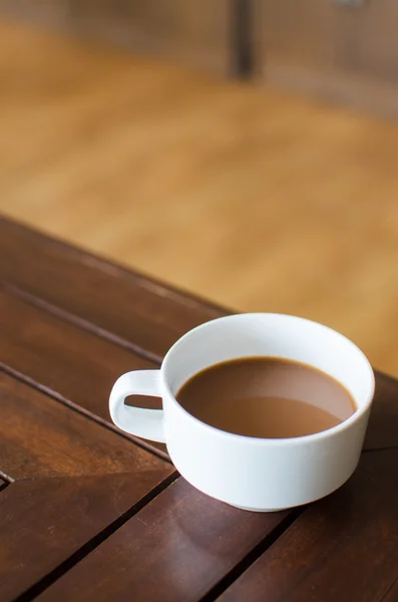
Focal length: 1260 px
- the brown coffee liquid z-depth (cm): 54.4
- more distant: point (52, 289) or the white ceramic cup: point (52, 289)
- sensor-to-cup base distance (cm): 51.9
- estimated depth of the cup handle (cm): 54.5
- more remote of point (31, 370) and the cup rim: point (31, 370)
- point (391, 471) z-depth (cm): 55.2
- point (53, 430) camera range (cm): 57.0
